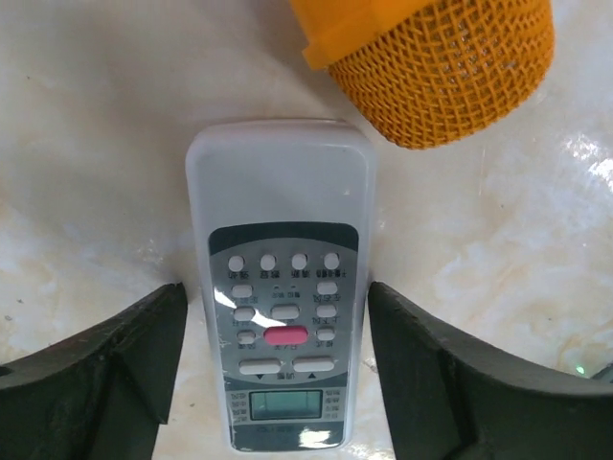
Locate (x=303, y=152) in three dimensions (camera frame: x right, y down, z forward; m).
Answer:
(-0.001, -0.021, 0.114)

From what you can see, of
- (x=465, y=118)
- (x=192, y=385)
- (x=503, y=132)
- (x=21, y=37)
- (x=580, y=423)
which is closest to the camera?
(x=580, y=423)

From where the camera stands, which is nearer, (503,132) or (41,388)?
(41,388)

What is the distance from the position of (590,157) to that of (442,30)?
3.71 inches

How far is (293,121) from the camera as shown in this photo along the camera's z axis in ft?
0.394

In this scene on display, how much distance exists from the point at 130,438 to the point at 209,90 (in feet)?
0.305

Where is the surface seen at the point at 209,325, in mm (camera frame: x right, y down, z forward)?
(-33, 32, 137)

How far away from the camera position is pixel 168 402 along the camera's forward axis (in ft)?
0.399

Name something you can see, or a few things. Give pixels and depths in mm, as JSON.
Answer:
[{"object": "white remote", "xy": [281, 192], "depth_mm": 118}]

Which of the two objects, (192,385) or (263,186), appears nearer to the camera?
(263,186)

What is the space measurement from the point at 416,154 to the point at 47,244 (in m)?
0.127

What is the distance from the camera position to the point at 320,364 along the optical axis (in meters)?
0.145

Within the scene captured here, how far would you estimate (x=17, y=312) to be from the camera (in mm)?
148

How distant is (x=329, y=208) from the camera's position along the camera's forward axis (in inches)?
4.77

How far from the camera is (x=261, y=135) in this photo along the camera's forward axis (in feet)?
0.369

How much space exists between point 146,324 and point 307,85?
0.260 ft

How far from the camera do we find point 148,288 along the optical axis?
14.8 cm

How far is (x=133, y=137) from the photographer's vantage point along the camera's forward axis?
123mm
